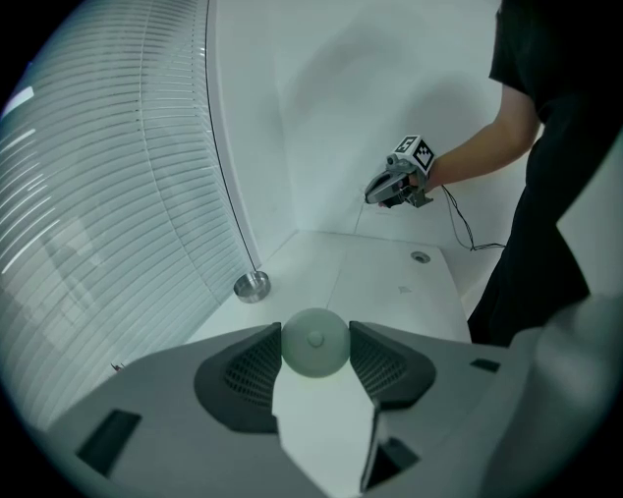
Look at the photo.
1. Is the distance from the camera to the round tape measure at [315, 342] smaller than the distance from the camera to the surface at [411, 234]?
Yep
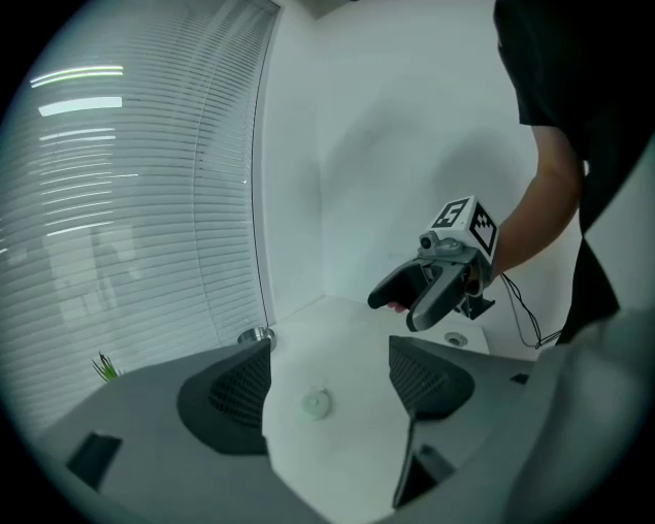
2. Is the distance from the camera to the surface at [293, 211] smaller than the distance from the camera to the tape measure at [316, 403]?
Nope
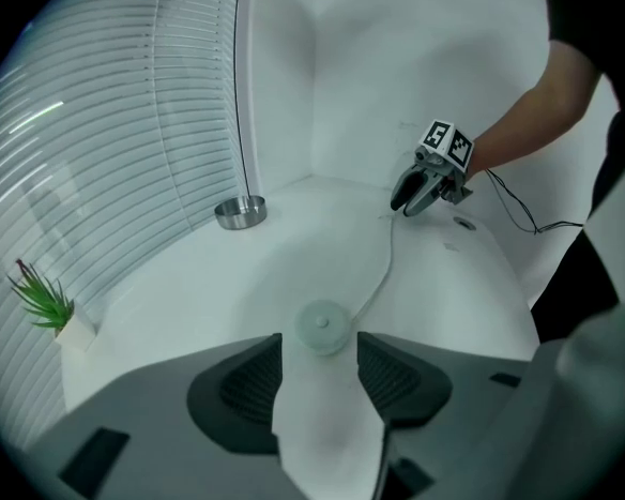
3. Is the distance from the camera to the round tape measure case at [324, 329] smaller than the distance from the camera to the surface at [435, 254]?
Yep
